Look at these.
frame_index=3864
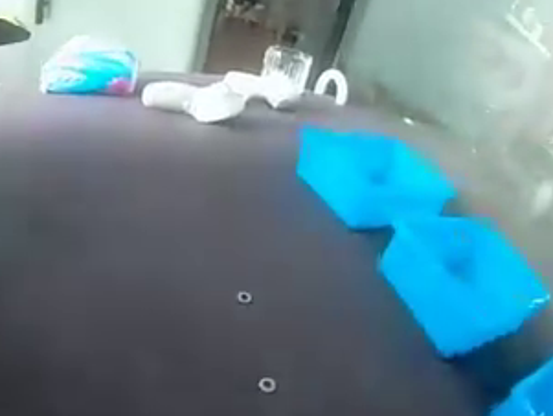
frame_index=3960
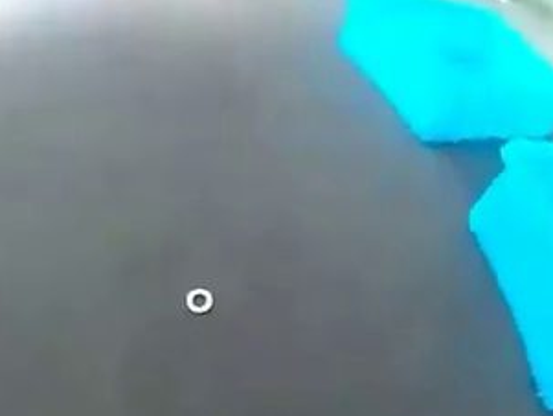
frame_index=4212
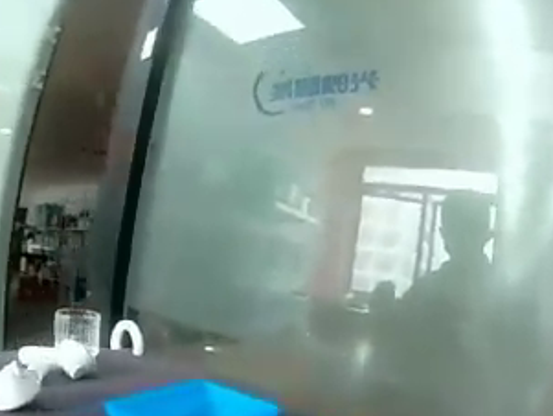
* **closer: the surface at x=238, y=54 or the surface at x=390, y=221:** The surface at x=390, y=221
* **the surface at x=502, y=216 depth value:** 462 mm
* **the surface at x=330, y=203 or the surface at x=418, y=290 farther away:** The surface at x=330, y=203
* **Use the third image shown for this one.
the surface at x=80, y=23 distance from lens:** 1479 mm
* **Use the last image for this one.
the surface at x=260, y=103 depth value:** 718 mm
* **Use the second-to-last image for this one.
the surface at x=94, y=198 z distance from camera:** 163 mm
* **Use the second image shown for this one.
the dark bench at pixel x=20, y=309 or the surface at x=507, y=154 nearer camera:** The dark bench at pixel x=20, y=309
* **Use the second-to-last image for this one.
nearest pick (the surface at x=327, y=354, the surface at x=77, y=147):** The surface at x=327, y=354
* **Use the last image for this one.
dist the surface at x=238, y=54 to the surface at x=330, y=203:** 396 mm
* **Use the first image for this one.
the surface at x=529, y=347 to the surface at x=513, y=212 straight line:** 249 mm
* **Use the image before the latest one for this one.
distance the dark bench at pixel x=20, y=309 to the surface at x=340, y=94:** 208 mm
